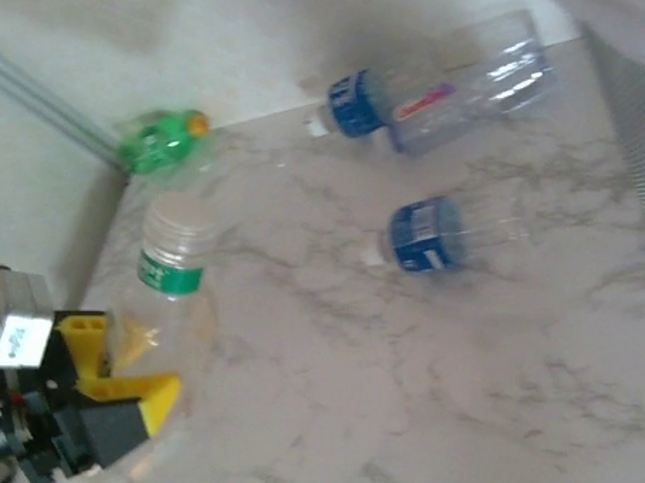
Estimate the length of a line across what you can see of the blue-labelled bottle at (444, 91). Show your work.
Physical size ≈ 22.4 cm
Opposite edges: (340, 133), (544, 51)
Size in the image = √((544 − 340)² + (133 − 51)²) = 220 px
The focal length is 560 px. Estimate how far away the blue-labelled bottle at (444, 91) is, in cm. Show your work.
Depth = focal length × physical size / size in the image = 560 × 22.4 / 220 = 57.0 cm
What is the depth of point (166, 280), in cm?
32.1
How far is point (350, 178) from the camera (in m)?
0.64
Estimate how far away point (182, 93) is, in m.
0.76
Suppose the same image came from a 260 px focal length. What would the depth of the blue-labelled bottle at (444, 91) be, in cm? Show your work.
Depth = focal length × physical size / size in the image = 260 × 22.4 / 220 = 26.5 cm
